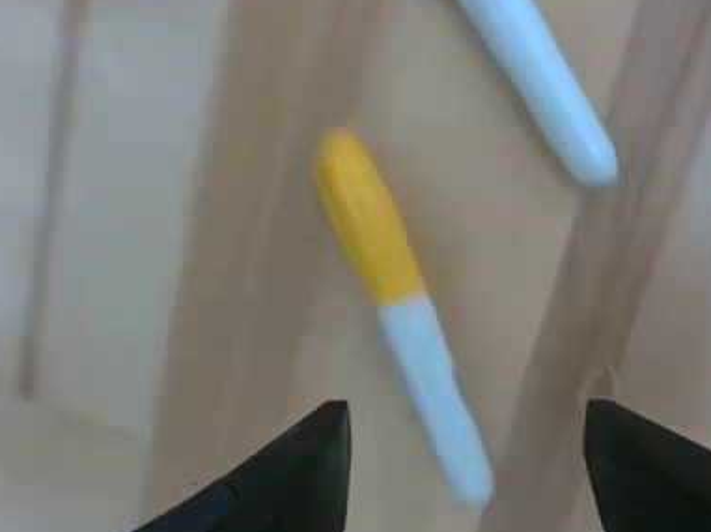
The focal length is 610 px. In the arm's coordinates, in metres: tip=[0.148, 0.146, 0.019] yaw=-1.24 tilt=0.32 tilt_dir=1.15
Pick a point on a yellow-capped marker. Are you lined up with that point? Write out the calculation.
Yellow-capped marker: at (359, 204)
Going straight down, the gripper lands at: (482, 387)
Offset right in the picture ≈ -0.027 m
Offset up in the picture ≈ 0.039 m
Picture right, in the arm's axes = (cos(yaw), sin(yaw)) = (cos(-1.24), sin(-1.24)) = (0.325, -0.946)
Picture up, in the arm's axes = (-sin(yaw), cos(yaw)) = (0.946, 0.325)
Move = offset right × picture right + offset up × picture up = -0.027 × (0.325, -0.946) + 0.039 × (0.946, 0.325) = (0.028, 0.038) m
Goal = tip + move = (0.148, 0.146) + (0.028, 0.038) = (0.176, 0.184) m
Distance to move = √(0.028² + 0.038²) = 0.047 m
Lined up (within 0.02 m)? 0.047 ≥ 0.02, so no
